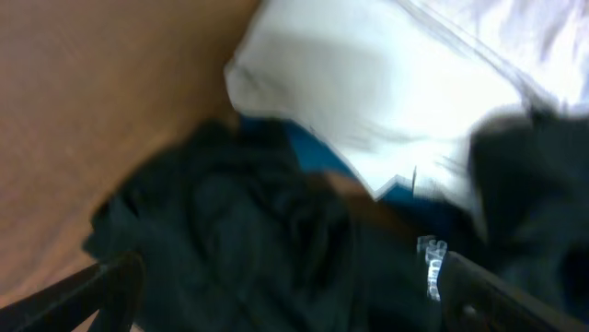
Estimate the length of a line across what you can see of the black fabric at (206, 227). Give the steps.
Actual size ≈ 21.5 cm
Endpoints: (93, 227), (369, 227)
Apparent size = 369 - 93 = 276 px
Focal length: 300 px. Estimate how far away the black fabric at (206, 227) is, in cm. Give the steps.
Depth = focal length * actual size / apparent size = 300 * 21.5 / 276 = 23.4 cm
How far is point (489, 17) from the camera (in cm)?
19.9
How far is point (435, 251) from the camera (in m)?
0.198
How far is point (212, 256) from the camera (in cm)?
22.1
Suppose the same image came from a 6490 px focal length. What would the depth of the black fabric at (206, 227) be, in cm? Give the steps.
Depth = focal length * actual size / apparent size = 6490 * 21.5 / 276 = 505.6 cm
